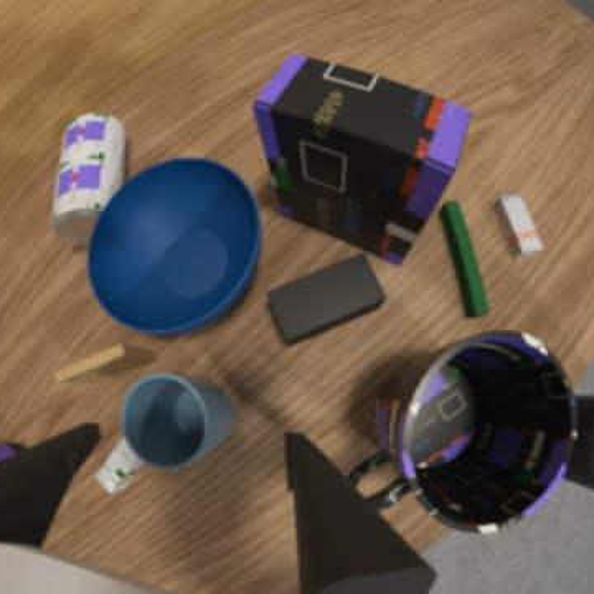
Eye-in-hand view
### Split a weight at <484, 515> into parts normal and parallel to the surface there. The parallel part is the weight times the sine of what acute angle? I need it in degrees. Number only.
90

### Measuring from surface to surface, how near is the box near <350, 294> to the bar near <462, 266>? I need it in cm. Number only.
7.0

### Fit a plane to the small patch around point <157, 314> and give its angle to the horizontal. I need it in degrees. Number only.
49

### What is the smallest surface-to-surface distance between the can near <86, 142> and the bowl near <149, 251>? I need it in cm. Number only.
0.8

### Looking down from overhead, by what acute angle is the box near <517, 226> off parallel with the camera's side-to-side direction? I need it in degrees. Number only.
77

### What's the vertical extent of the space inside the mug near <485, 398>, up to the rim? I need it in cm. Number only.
11.1

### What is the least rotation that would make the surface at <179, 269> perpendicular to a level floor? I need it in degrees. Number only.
90

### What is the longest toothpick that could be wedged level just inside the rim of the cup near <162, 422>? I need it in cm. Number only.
5.3

